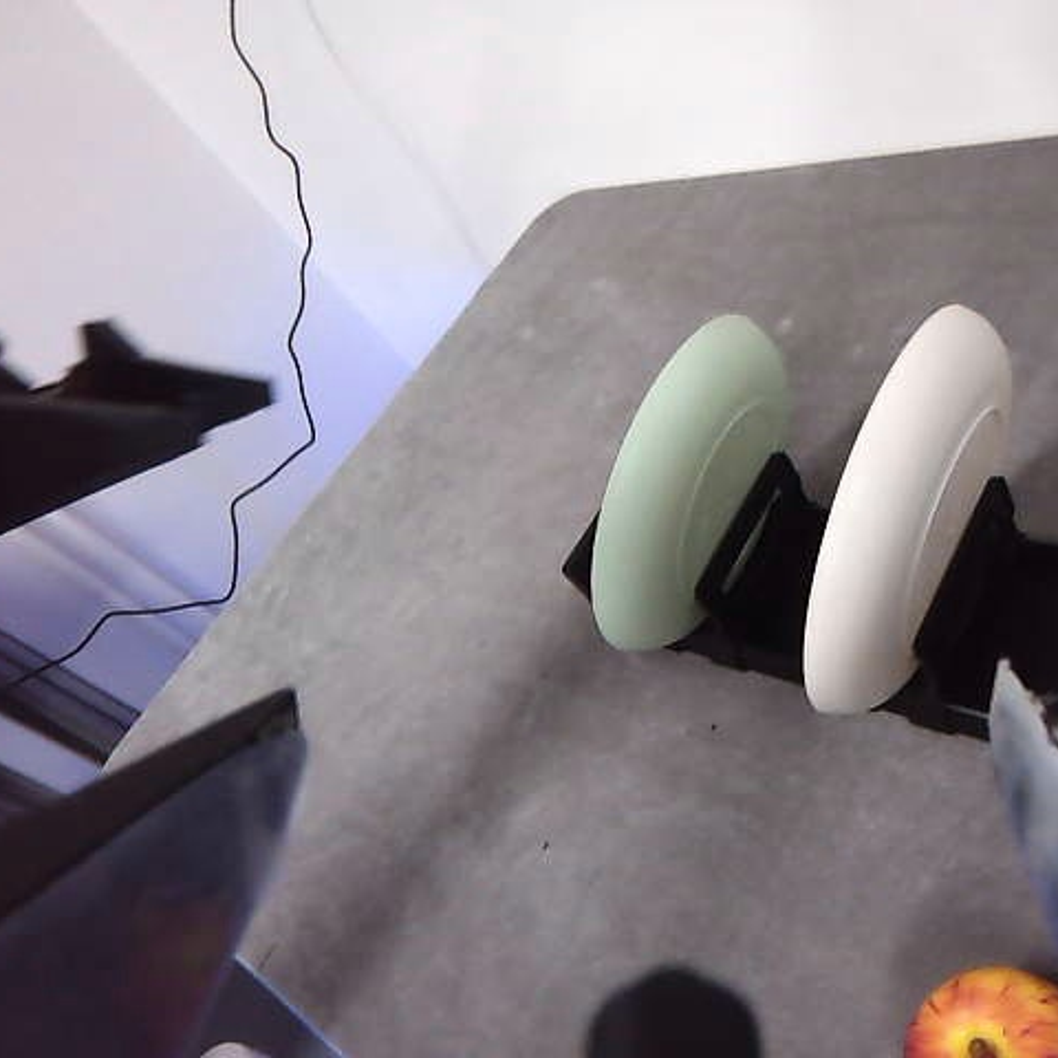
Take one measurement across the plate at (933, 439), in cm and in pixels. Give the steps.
True size: about 17.9 cm
Edges: (820, 708), (984, 323)
Size in pixels = sqrt((984 - 820)^2 + (708 - 323)^2) = 418 px
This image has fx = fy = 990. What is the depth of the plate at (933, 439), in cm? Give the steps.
Depth = focal length * true size / size in pixels = 990 * 17.9 / 418 = 42.4 cm
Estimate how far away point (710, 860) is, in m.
0.53
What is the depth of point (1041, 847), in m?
0.12
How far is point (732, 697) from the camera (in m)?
0.59
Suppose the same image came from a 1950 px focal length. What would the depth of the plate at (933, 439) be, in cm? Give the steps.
Depth = focal length * true size / size in pixels = 1950 * 17.9 / 418 = 83.5 cm
